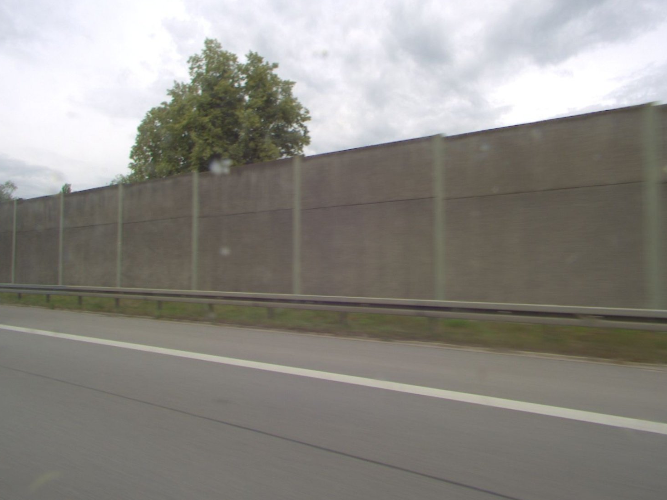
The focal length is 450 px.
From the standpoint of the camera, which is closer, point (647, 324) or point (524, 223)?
point (647, 324)

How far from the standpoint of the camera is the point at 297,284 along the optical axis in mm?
12133

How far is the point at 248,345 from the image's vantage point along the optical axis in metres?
7.88

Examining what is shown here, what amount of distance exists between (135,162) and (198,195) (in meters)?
28.2

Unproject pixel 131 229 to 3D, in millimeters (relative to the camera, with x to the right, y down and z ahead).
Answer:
(-7342, -699, 16096)

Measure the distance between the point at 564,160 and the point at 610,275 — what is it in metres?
2.33

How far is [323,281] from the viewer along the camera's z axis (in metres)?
11.8

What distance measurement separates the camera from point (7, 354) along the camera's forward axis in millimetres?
7006

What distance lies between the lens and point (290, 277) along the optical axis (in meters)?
12.3

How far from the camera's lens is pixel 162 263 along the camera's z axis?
15.1 metres

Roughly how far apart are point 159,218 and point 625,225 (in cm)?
1334

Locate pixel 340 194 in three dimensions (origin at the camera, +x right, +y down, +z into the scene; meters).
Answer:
(0.17, -1.38, 11.59)

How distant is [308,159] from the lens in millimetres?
12182

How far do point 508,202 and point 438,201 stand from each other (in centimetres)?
152

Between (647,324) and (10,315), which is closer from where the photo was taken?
(647,324)

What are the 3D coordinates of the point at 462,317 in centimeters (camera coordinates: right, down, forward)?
(227, 116, 789)

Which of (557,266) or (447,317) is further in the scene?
(557,266)

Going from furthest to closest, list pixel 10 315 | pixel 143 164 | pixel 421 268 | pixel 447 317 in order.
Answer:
1. pixel 143 164
2. pixel 10 315
3. pixel 421 268
4. pixel 447 317

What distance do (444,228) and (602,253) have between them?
310cm

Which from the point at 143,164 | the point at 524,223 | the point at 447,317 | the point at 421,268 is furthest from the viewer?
the point at 143,164

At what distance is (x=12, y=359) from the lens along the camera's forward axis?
6.70 metres

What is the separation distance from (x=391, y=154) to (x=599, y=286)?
17.2ft

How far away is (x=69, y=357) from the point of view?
22.5 ft
